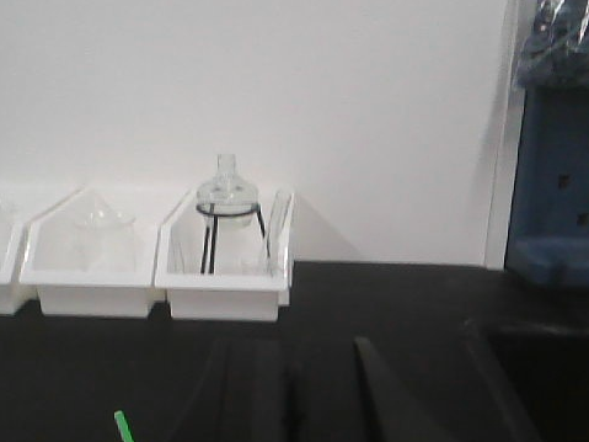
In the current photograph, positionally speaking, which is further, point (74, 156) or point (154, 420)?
point (74, 156)

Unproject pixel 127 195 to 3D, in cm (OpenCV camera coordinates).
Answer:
(-24.8, -3.8, 90.0)

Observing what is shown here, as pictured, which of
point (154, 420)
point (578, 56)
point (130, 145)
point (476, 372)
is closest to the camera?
point (154, 420)

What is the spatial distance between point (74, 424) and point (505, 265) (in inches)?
24.87

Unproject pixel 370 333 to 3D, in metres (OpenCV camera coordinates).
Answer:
(0.089, 0.131, 0.712)

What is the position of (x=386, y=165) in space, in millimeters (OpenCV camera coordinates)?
(134, -80, 886)

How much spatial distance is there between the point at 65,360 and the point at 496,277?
0.583 meters

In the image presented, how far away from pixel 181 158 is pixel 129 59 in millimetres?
153

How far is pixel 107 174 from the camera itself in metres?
0.901

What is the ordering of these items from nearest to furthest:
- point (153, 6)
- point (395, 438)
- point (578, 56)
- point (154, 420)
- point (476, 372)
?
point (395, 438), point (154, 420), point (476, 372), point (578, 56), point (153, 6)

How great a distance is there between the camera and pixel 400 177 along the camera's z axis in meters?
0.890

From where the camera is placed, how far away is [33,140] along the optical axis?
0.889 metres

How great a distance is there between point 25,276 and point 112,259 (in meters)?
0.098

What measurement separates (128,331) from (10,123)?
39.0 cm

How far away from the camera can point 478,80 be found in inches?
33.35

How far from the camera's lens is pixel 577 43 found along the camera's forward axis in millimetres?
739

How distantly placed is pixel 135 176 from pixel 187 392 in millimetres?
408

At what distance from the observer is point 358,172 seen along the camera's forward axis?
2.920 feet

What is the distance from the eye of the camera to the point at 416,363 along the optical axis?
64.9cm

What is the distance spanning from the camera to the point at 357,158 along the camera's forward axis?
883mm

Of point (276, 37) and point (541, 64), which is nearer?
point (541, 64)

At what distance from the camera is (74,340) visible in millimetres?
683

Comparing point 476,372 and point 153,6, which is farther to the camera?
point 153,6
